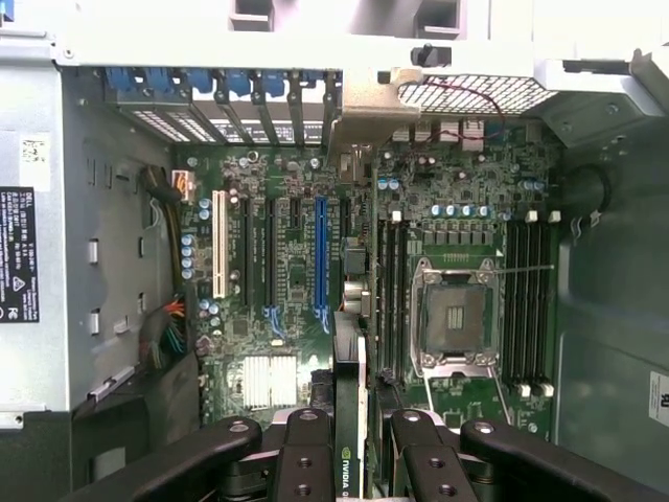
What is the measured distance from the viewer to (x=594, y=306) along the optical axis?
312 mm

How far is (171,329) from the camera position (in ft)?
0.99

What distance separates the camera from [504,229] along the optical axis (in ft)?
1.15

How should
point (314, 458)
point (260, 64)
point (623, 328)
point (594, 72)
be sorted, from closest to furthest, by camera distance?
point (314, 458)
point (260, 64)
point (594, 72)
point (623, 328)

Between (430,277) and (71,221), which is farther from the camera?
(430,277)

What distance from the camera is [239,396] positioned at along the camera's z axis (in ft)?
1.13

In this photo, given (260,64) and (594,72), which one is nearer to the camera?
(260,64)

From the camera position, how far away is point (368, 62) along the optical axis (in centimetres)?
19.1

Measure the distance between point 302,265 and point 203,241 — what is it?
0.08m

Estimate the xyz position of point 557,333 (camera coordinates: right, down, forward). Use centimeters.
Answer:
(19.5, 6.7, 35.6)

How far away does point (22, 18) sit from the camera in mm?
198

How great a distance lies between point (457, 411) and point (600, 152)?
0.777 feet

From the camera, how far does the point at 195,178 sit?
13.24 inches

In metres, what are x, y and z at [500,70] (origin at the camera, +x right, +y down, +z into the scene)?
(0.080, -0.088, 0.195)

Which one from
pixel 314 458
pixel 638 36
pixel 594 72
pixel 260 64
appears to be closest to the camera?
pixel 314 458

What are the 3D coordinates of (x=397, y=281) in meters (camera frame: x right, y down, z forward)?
(0.054, 0.022, 0.347)

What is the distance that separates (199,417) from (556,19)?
470mm

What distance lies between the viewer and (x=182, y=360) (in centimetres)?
29.3

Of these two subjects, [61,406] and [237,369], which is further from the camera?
[237,369]

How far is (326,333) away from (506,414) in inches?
6.84

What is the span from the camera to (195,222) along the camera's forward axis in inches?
13.21

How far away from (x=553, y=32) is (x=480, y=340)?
0.28 meters

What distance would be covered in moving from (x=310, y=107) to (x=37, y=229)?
0.16 m
